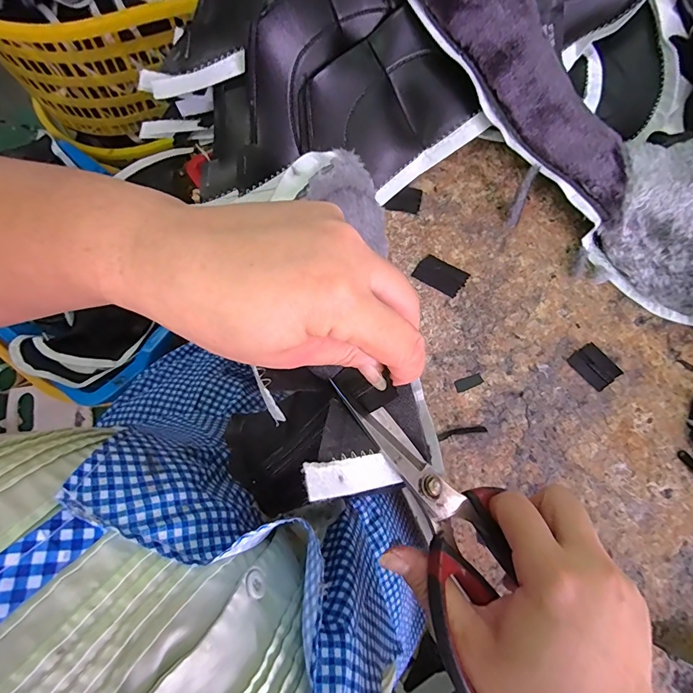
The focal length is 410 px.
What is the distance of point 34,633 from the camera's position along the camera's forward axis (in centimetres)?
14.6

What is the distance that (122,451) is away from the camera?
0.21 m

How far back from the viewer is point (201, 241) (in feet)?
0.48

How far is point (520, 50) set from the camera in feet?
1.09

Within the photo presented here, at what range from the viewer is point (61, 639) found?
5.76 inches

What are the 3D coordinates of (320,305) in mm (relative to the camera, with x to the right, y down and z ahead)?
(-9, -15, 144)

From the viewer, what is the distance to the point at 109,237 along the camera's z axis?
5.72 inches

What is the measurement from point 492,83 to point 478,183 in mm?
88

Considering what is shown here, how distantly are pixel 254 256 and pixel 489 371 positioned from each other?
27.2 centimetres

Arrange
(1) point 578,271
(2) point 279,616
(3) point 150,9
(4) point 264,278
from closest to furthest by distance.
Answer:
1. (4) point 264,278
2. (2) point 279,616
3. (1) point 578,271
4. (3) point 150,9

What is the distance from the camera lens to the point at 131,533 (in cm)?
17.9

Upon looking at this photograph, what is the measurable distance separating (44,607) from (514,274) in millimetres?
388

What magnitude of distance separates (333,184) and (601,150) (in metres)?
0.28

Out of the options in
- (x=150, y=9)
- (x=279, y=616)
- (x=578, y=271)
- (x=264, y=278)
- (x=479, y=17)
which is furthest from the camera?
(x=150, y=9)

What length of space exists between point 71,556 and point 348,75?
39.0cm

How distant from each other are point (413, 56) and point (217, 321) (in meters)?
0.34

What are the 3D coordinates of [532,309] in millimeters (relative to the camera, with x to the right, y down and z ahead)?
(170, -34, 371)

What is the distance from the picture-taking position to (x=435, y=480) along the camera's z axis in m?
0.21

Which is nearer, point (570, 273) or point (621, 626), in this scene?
point (621, 626)

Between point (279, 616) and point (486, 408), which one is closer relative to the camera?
point (279, 616)

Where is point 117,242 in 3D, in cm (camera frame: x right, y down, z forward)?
(-8.2, -3.7, 14.6)

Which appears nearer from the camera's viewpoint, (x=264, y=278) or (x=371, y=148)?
(x=264, y=278)

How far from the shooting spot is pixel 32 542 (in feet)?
0.50
